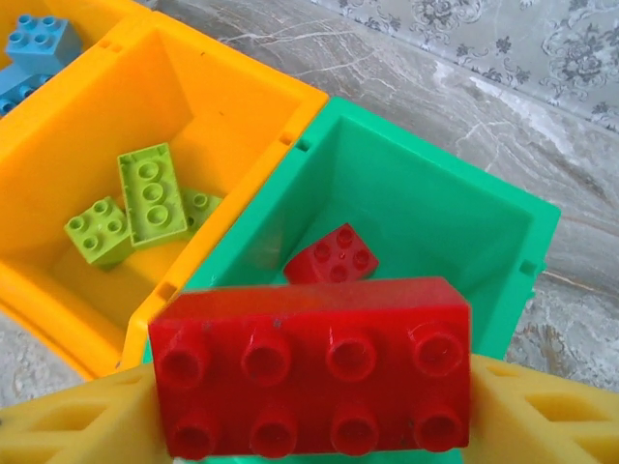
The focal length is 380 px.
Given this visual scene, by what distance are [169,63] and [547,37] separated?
26.4 centimetres

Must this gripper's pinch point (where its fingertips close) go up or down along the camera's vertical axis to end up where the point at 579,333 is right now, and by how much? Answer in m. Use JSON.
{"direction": "down", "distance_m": 0.025}

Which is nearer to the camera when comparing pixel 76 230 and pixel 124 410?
pixel 124 410

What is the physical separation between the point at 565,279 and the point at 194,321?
0.24m

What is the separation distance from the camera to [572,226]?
0.816ft

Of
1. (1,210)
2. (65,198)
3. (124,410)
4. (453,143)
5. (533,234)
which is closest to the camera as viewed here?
(124,410)

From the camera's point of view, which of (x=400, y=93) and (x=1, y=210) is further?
(x=400, y=93)

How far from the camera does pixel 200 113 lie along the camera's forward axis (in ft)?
0.88

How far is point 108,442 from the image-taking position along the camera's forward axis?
0.204ft

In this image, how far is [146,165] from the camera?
234mm

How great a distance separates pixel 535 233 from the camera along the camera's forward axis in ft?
0.53

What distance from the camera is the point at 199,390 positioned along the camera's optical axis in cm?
7.2

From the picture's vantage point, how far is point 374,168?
0.656ft

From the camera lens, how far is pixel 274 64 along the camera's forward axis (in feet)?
1.00

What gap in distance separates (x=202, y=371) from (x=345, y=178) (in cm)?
16.5

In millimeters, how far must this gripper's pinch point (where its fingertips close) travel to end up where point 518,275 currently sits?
106

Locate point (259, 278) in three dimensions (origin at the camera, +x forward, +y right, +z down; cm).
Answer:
(20.3, -2.7, 2.5)

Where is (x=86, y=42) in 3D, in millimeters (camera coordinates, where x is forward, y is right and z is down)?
(269, -162, -137)

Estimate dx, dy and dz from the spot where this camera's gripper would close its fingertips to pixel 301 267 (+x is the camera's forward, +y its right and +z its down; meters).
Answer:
(0.122, -0.007, -0.016)

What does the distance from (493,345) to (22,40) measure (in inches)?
12.52

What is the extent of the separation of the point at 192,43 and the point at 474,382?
0.21 m

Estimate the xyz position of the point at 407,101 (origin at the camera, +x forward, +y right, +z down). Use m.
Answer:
(0.290, 0.075, -0.101)

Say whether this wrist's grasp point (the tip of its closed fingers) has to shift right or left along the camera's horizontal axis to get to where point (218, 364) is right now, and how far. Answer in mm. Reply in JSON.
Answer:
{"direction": "left", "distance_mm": 19}

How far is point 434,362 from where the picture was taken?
0.07 m

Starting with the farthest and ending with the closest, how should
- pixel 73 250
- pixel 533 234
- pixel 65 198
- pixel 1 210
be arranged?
pixel 73 250
pixel 65 198
pixel 1 210
pixel 533 234

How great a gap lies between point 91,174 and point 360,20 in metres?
0.27

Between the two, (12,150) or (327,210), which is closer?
(12,150)
